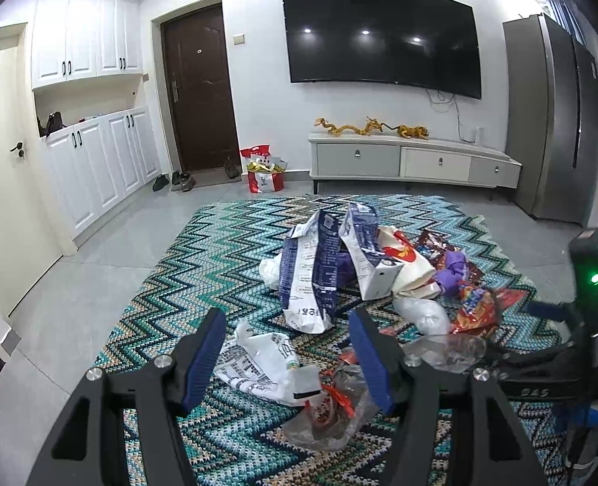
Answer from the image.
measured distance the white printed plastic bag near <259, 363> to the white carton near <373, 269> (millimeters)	144
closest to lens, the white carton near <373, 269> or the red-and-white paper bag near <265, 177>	white carton
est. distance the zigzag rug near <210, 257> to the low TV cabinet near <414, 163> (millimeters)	1649
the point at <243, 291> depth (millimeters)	312
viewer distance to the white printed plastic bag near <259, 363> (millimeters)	209
